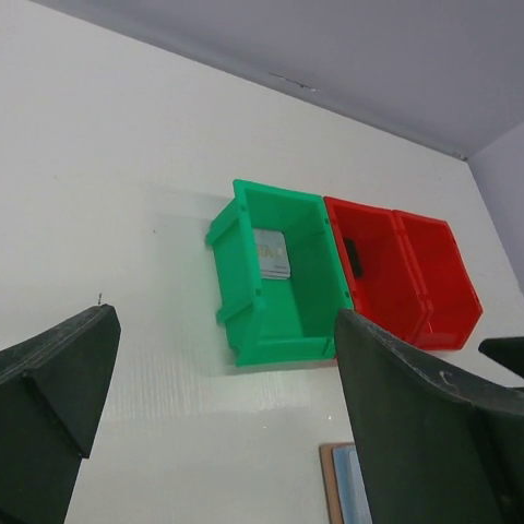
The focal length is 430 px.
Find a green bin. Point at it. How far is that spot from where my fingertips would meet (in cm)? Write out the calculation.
Where the fingertips would meet: at (222, 305), depth ≈ 15.0 cm
Green bin: at (278, 321), depth ≈ 47.2 cm
Forward = object depth - fingertip depth = 47.2 - 15.0 = 32.2 cm
Right of the fingertips ≈ 5.2 cm
Down from the fingertips ≈ 5.3 cm
Straight-line distance = √(forward² + right² + down²) = √(32.2² + 5.2² + 5.3²) = 33.0 cm
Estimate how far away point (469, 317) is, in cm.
55.7
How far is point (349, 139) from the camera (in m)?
0.718
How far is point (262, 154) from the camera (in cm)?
58.8
